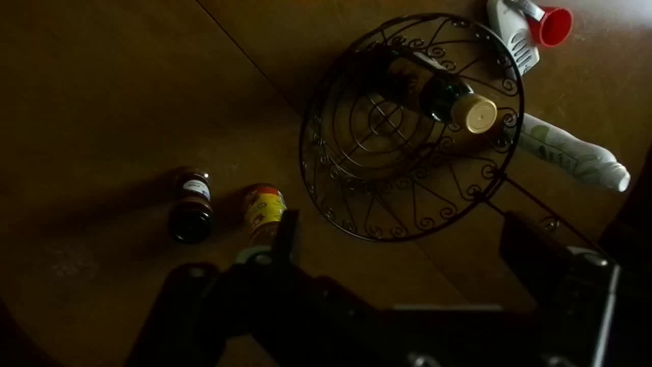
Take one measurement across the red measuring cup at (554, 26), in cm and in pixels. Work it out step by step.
True size ~ 6.2 cm
Opposite edges: (530, 26), (571, 26)
Size in pixels = 571 - 530 = 41 px
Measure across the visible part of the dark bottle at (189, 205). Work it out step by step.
True size ~ 4.1 cm
Opposite edges: (175, 203), (211, 209)
Size in pixels = sqrt((211 - 175)**2 + (209 - 203)**2) = 36 px
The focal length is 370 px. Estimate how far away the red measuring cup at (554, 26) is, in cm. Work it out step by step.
Depth = focal length * true size / size in pixels = 370 * 6.2 / 41 = 56.0 cm
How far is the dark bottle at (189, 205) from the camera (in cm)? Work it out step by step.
Depth = focal length * true size / size in pixels = 370 * 4.1 / 36 = 42.1 cm
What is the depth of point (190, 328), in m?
0.085
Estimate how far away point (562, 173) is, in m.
0.729
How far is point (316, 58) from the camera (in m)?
0.491
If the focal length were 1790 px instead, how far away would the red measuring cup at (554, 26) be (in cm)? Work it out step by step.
Depth = focal length * true size / size in pixels = 1790 * 6.2 / 41 = 270.7 cm
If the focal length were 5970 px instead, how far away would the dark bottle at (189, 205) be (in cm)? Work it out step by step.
Depth = focal length * true size / size in pixels = 5970 * 4.1 / 36 = 679.9 cm
